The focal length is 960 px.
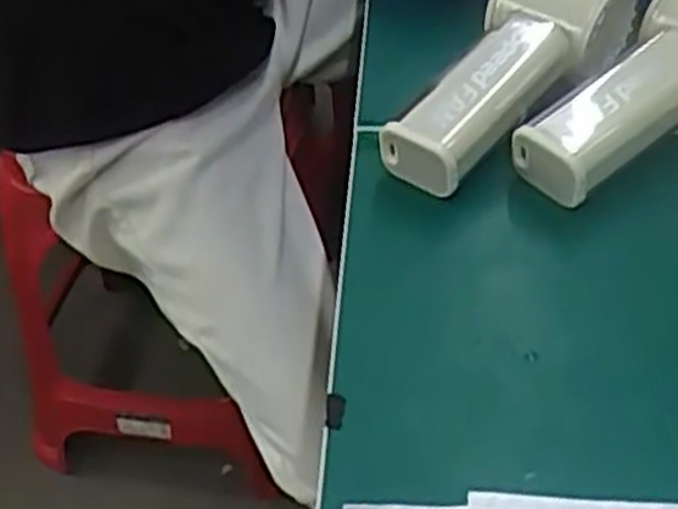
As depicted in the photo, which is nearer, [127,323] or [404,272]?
[404,272]

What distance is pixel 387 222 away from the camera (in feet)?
1.334

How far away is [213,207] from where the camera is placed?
79.7 centimetres

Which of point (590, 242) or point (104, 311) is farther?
point (104, 311)

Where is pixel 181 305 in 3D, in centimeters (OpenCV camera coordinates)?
(-13.2, 4.2, 81.9)

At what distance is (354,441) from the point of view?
33.2 cm

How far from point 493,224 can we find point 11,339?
108.5 cm

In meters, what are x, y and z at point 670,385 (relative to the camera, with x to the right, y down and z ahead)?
(0.120, 0.047, 0.344)

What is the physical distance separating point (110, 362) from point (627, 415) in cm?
119.4

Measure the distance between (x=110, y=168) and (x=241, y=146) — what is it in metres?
0.108

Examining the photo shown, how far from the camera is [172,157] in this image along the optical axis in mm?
789

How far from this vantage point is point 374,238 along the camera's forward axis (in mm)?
396

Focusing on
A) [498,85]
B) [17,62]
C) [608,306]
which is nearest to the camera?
[608,306]

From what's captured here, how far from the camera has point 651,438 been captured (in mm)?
326

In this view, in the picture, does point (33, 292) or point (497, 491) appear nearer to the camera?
point (497, 491)

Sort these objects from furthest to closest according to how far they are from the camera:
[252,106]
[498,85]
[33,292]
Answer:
[33,292], [252,106], [498,85]

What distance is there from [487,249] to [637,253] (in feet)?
0.203

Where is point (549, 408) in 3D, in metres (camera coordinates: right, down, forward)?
(0.075, 0.055, 0.340)

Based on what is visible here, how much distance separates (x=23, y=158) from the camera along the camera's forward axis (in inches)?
32.86

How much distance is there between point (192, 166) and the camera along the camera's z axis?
0.796m

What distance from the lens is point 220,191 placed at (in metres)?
0.792

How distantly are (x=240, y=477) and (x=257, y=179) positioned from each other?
483 mm

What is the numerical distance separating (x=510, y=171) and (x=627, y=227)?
0.187ft
